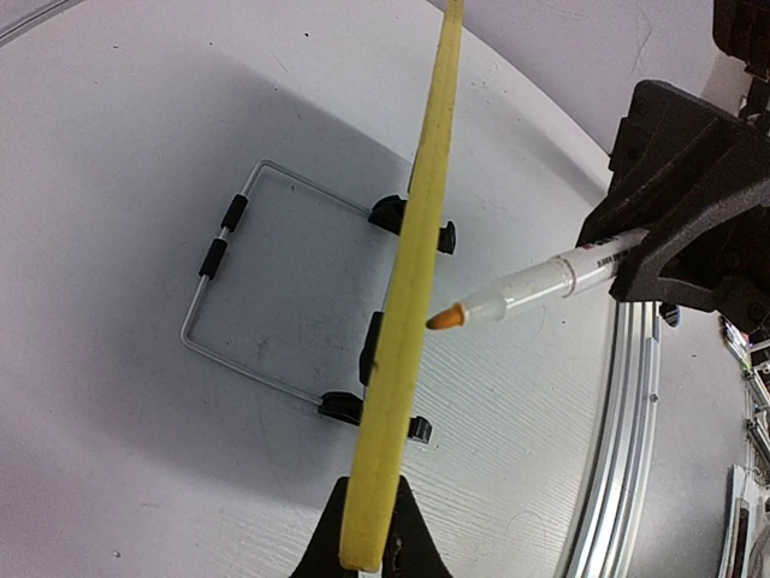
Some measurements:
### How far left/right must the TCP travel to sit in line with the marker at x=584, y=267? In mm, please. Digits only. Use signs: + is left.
-50

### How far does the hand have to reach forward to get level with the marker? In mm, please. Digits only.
20

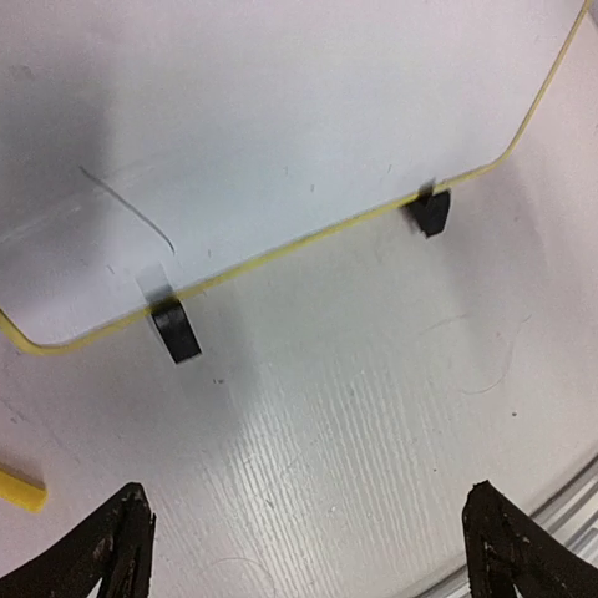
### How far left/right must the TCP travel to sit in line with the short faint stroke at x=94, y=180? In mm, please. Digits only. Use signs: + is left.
62

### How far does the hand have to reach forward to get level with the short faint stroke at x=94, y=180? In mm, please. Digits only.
47

